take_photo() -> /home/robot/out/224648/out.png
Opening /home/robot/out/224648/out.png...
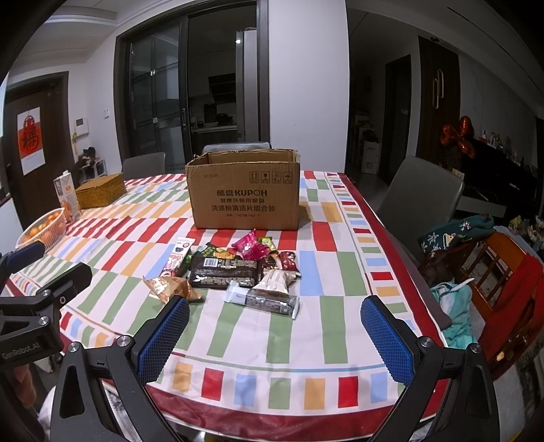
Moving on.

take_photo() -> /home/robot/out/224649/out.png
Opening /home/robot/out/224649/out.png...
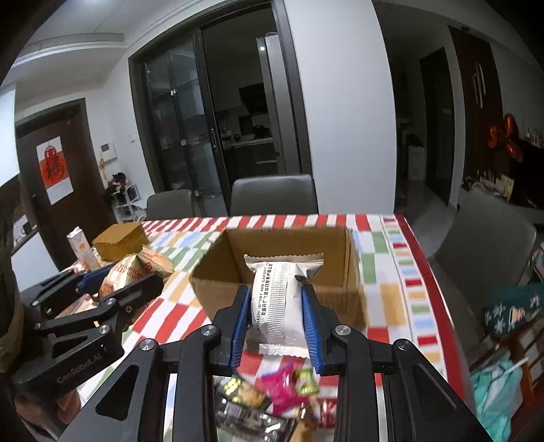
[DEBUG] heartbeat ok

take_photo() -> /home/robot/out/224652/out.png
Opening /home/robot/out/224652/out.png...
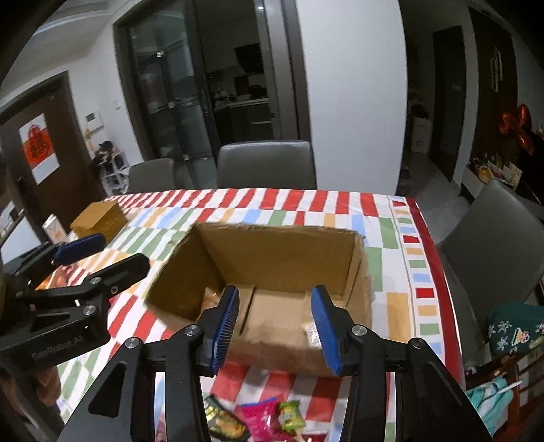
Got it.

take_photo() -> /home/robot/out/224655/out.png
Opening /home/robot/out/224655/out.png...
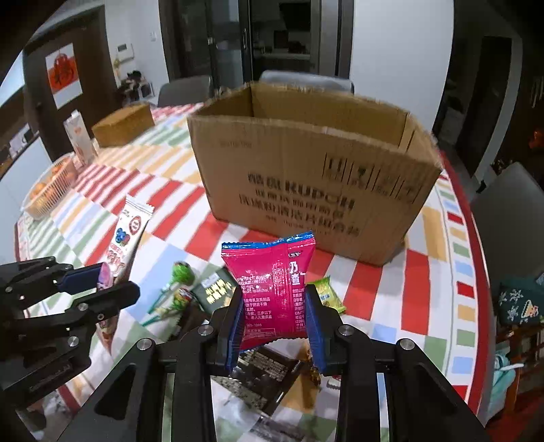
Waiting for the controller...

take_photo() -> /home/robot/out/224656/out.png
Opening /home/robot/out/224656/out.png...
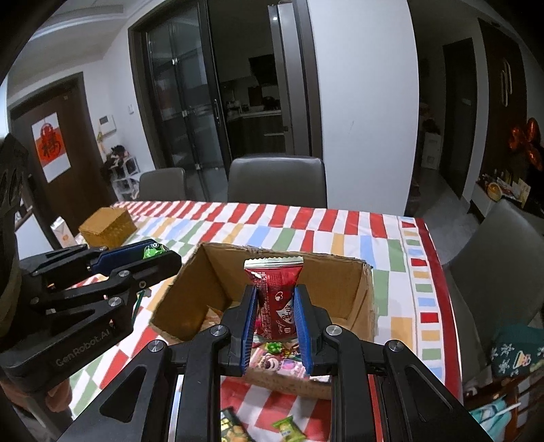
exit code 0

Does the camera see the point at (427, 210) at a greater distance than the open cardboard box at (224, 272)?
Yes
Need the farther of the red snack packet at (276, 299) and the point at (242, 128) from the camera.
point at (242, 128)
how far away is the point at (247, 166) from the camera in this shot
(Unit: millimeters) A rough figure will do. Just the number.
754
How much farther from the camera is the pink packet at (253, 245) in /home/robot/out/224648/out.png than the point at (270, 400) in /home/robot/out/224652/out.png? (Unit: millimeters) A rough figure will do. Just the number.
156
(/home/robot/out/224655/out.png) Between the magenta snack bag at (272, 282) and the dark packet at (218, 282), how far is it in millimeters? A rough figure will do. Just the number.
122
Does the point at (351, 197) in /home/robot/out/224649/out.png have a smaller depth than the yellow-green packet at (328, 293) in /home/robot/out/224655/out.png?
No
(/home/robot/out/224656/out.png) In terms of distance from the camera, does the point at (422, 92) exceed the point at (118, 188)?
Yes
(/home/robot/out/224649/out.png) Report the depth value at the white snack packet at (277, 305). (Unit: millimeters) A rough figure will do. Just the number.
105
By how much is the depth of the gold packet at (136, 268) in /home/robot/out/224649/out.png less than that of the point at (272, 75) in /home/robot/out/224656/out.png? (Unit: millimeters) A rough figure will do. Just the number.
2546
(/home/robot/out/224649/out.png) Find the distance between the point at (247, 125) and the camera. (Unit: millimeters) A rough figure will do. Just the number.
3438
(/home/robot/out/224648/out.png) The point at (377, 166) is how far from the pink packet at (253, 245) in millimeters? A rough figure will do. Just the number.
3700
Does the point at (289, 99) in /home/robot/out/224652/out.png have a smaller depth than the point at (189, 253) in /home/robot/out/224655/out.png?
No
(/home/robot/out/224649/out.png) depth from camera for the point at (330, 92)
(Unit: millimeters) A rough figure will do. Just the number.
1068
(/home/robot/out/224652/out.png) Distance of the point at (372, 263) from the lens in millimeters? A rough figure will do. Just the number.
381
